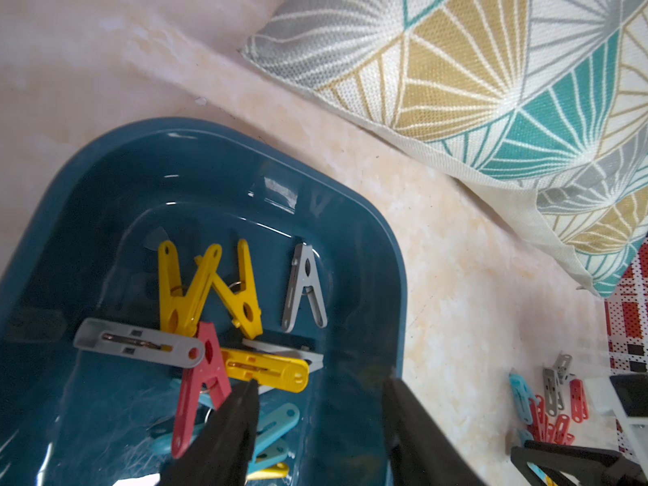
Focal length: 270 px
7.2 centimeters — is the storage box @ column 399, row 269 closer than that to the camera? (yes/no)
no

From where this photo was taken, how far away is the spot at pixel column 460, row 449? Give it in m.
The depth is 0.272 meters.

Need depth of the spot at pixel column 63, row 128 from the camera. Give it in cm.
Maybe 13.6 centimeters.

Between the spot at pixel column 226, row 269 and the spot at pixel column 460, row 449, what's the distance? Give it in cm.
I'd say 28.1 centimeters.

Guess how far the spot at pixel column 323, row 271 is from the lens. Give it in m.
About 0.202 meters.

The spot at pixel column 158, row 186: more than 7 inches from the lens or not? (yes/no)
no

